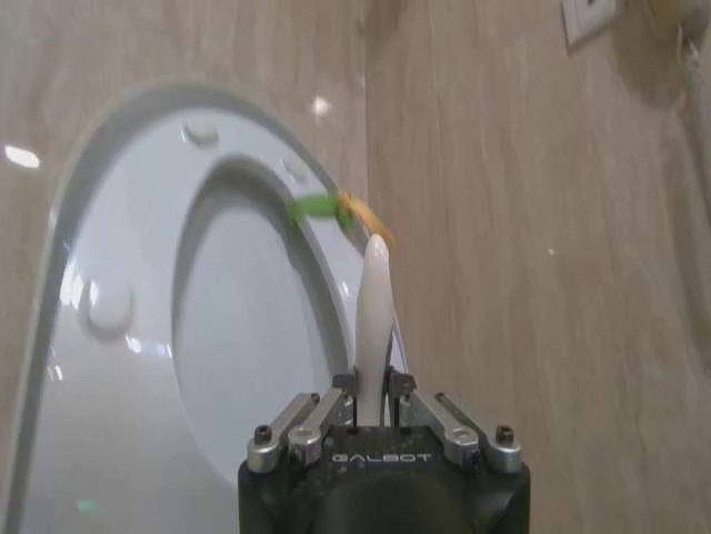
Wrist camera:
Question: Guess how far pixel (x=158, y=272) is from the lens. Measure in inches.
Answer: 13.1

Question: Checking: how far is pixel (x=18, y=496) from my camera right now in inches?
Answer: 9.2

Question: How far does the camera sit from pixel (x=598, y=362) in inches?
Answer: 22.7

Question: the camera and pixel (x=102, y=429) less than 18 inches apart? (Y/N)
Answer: Y

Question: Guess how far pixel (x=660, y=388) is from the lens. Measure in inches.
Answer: 20.3

